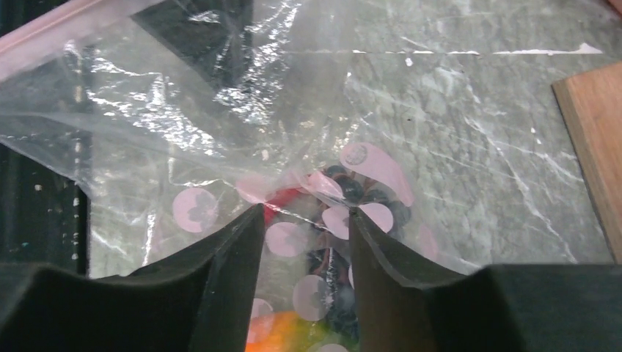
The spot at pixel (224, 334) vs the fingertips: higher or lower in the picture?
Lower.
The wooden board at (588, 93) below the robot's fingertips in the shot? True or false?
False.
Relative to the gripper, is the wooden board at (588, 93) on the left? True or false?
false
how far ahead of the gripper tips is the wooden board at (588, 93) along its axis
Approximately 5.5 in.
